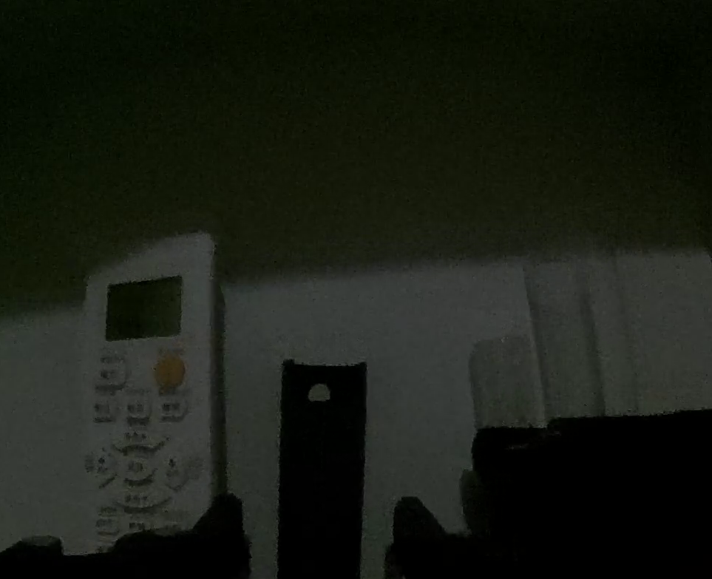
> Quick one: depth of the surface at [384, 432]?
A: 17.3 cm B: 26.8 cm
A
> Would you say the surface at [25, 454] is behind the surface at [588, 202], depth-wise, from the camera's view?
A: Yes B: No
B
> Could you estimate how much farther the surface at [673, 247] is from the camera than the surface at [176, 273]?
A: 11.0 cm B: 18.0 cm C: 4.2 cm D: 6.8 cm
C
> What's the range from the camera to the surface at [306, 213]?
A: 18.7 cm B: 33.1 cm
A
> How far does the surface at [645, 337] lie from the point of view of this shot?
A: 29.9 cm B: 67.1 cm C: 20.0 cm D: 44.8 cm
C
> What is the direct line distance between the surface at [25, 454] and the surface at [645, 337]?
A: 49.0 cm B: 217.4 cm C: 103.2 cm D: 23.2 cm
D
